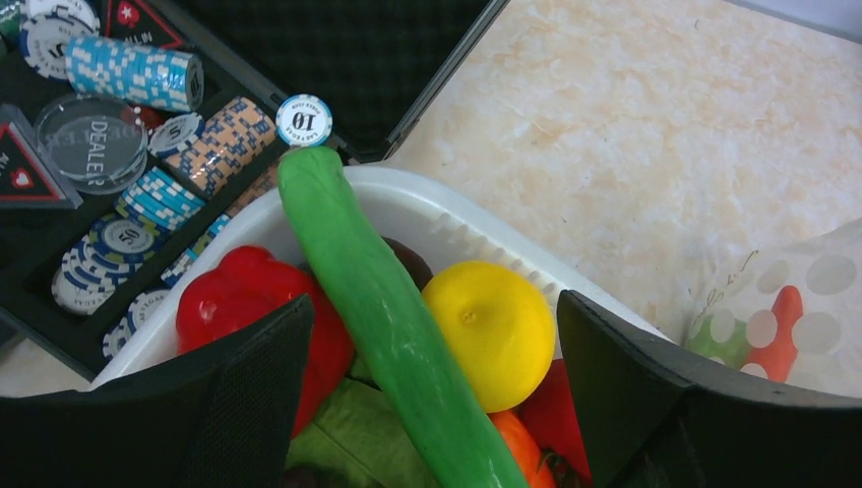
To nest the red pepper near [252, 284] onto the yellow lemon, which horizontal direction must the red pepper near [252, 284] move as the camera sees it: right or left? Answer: right
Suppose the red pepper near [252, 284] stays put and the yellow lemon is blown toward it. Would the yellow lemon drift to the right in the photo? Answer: no
